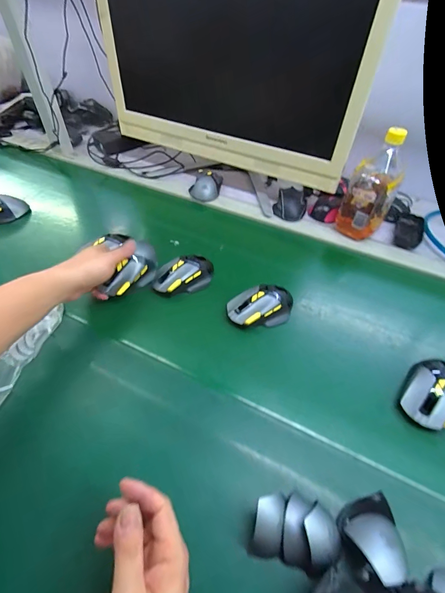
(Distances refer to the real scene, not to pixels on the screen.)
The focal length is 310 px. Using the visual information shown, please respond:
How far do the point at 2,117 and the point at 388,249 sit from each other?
114.9 cm

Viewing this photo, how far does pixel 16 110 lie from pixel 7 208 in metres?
0.521

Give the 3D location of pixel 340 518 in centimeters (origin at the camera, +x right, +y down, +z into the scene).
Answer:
(12.6, 23.7, 32.8)

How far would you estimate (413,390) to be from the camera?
1.395 feet

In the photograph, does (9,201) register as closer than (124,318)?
No

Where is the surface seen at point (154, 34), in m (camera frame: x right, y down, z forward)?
(-0.162, -0.627, 0.735)

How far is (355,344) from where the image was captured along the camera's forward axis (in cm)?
51.0

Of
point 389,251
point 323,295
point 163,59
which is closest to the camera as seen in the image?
point 323,295

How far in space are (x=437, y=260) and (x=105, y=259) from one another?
632mm

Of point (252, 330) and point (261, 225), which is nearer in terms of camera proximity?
point (252, 330)

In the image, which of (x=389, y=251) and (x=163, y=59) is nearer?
(x=389, y=251)

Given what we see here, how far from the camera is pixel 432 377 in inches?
16.77

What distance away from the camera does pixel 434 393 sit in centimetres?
41.1

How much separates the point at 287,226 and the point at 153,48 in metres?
0.572

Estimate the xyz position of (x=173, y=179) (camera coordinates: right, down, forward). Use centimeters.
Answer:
(-12.6, -30.1, 79.1)

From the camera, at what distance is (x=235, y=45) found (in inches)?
30.11

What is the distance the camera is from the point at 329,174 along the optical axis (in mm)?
615

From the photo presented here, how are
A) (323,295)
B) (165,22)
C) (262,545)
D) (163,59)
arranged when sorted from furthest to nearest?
(163,59), (165,22), (323,295), (262,545)

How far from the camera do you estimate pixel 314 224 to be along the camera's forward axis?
26.67 inches

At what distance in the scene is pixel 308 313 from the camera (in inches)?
20.81

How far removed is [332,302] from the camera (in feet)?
1.817

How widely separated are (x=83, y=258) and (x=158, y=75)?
68.0 cm

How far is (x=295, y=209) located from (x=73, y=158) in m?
0.620
